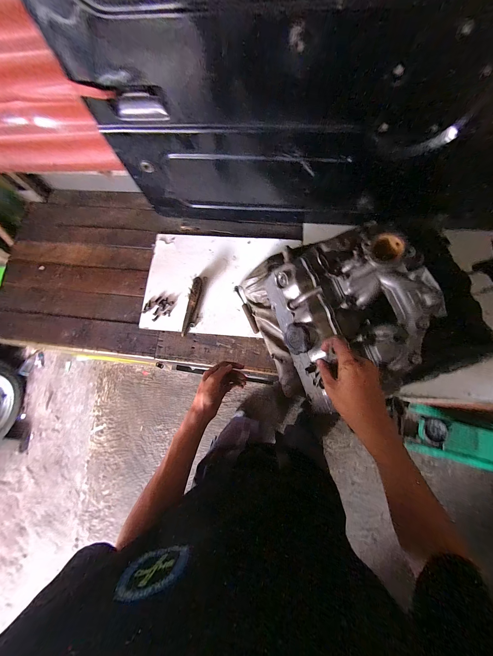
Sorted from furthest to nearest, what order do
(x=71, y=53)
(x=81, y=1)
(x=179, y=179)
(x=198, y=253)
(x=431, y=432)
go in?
(x=431, y=432)
(x=198, y=253)
(x=179, y=179)
(x=71, y=53)
(x=81, y=1)

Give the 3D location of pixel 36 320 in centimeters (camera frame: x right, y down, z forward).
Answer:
(-74.6, -2.6, 83.6)

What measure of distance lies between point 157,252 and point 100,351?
1.294 ft

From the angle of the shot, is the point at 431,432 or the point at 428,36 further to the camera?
the point at 431,432

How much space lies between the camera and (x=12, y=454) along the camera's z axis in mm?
1419

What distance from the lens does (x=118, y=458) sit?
130.7cm

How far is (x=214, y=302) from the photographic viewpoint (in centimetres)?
79.5

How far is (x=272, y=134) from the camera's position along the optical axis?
2.191 ft

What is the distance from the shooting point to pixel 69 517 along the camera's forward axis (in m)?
1.337

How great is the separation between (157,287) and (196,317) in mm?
180

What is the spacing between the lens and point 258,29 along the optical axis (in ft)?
1.644

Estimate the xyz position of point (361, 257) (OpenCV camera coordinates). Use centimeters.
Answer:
(21.6, -13.2, 44.1)

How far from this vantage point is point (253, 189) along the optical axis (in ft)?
2.633

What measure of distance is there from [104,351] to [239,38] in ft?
2.912

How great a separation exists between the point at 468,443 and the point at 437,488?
0.931ft

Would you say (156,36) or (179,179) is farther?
(179,179)

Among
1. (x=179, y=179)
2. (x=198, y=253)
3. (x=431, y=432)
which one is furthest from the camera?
(x=431, y=432)

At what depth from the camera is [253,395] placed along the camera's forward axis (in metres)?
1.341

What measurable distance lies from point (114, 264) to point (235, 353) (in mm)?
569

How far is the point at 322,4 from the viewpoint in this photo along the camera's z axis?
48.2cm

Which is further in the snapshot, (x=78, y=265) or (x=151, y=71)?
(x=78, y=265)

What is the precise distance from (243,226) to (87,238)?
583mm

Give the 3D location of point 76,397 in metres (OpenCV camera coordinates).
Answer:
(-1.076, 0.440, 1.492)
